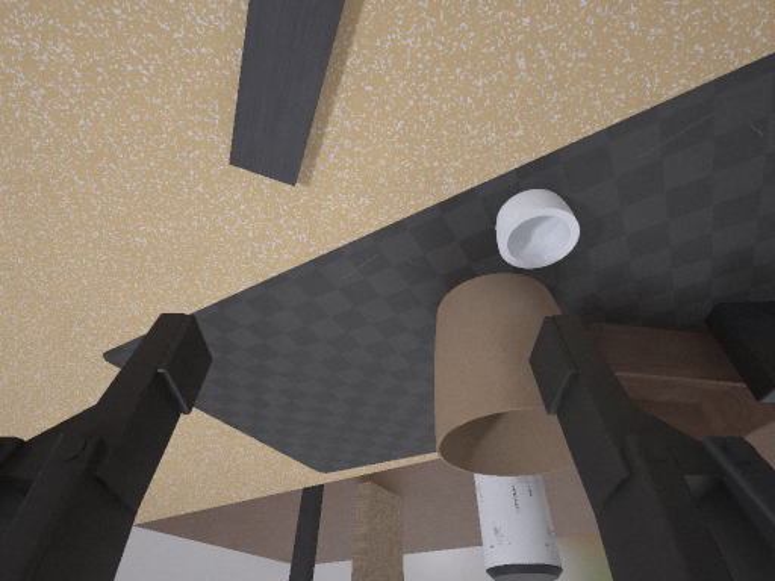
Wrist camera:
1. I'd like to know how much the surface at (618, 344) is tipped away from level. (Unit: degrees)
90
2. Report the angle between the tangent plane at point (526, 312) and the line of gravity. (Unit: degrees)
5
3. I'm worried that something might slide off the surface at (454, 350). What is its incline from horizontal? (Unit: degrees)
86
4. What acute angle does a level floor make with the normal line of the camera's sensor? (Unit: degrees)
43
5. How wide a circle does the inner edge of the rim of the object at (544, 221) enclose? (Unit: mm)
31
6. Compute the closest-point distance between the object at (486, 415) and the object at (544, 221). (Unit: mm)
21
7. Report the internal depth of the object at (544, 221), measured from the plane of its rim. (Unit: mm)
15
